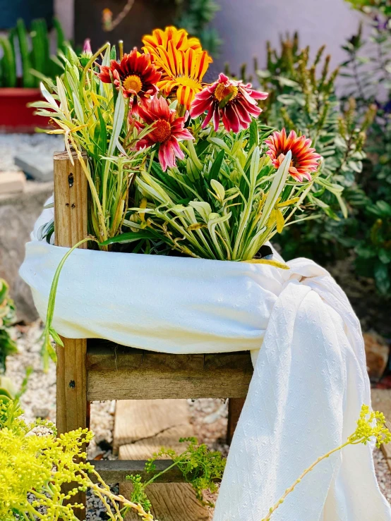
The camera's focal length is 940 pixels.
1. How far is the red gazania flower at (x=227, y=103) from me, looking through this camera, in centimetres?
94cm
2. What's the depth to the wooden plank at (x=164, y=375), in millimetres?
1057mm
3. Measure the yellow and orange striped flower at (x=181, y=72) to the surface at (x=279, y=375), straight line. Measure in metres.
0.33m
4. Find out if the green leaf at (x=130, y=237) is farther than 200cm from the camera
nope
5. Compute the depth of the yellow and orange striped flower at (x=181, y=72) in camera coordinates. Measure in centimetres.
99cm
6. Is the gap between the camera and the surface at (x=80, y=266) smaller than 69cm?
nope
